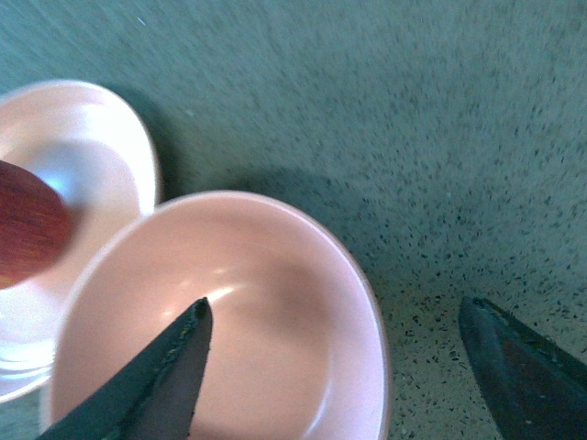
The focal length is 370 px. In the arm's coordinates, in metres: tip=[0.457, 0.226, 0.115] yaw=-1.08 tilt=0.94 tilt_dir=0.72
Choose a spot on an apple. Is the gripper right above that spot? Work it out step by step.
Apple: at (28, 234)
Going straight down, the gripper lands at: (360, 333)
Offset right in the image: about -0.178 m
Offset up in the image: about 0.052 m
Image right, in the arm's axes = (cos(yaw), sin(yaw)) = (cos(-1.08), sin(-1.08)) = (0.471, -0.882)
Image up, in the arm's axes = (-sin(yaw), cos(yaw)) = (0.882, 0.471)
Move = offset right * image right + offset up * image up = -0.178 * (0.471, -0.882) + 0.052 * (0.882, 0.471) = (-0.038, 0.181) m
Goal = tip + move = (0.457, 0.226) + (-0.038, 0.181) = (0.419, 0.407) m
Length of the move = sqrt((-0.038)^2 + 0.181^2) = 0.185 m
Lined up (within 0.02 m)? 0.185 >= 0.02, so no
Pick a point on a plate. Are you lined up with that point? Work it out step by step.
Plate: at (82, 147)
Going straight down, the gripper lands at: (360, 333)
Offset right in the image: about -0.186 m
Offset up in the image: about 0.127 m
Image right, in the arm's axes = (cos(yaw), sin(yaw)) = (cos(-1.08), sin(-1.08)) = (0.471, -0.882)
Image up, in the arm's axes = (-sin(yaw), cos(yaw)) = (0.882, 0.471)
Move = offset right * image right + offset up * image up = -0.186 * (0.471, -0.882) + 0.127 * (0.882, 0.471) = (0.024, 0.224) m
Goal = tip + move = (0.457, 0.226) + (0.024, 0.224) = (0.481, 0.450) m
Length of the move = sqrt(0.024^2 + 0.224^2) = 0.225 m
Lined up (within 0.02 m)? 0.225 >= 0.02, so no
